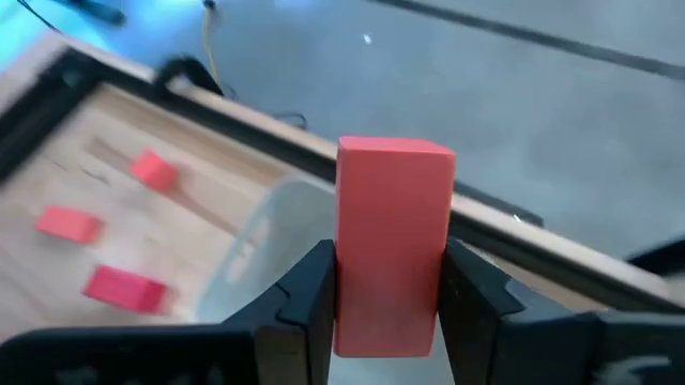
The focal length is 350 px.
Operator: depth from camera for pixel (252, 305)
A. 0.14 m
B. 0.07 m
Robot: B
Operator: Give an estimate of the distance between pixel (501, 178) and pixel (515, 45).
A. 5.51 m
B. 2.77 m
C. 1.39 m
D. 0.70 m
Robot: D
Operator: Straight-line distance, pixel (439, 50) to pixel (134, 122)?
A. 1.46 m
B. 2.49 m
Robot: A
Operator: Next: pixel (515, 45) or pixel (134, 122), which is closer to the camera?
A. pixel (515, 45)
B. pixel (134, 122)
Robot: B
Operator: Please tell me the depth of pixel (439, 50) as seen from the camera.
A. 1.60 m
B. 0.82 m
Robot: A
